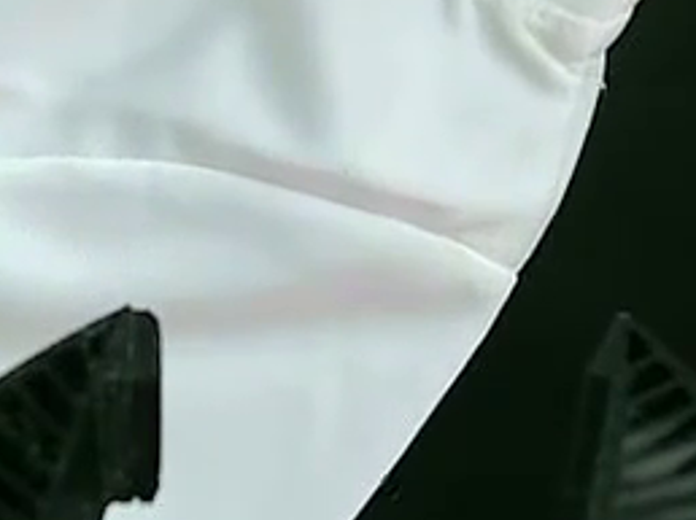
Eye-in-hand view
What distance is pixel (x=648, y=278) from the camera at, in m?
Looks like 0.244 m.

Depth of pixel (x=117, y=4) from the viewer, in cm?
21.8 cm or so.

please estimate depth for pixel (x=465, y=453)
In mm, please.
It's 238 mm away.

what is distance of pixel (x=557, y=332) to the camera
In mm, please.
Its depth is about 241 mm.

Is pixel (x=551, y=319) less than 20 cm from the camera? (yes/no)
no

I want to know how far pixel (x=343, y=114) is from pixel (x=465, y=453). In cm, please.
Around 6.9 cm, point to point.

